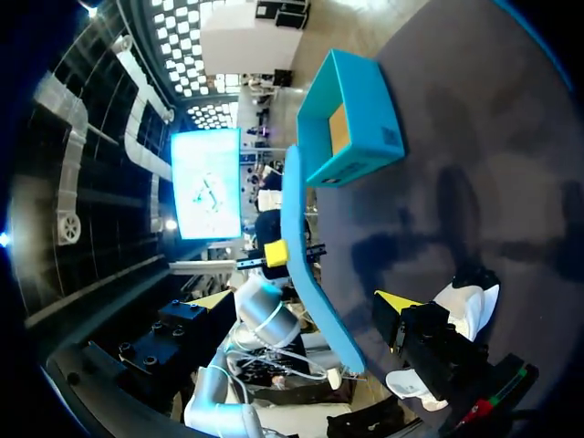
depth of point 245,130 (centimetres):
612.6
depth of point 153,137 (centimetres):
413.8
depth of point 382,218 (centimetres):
45.9
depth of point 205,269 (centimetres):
564.0
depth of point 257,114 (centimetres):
601.5
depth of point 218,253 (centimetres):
604.8
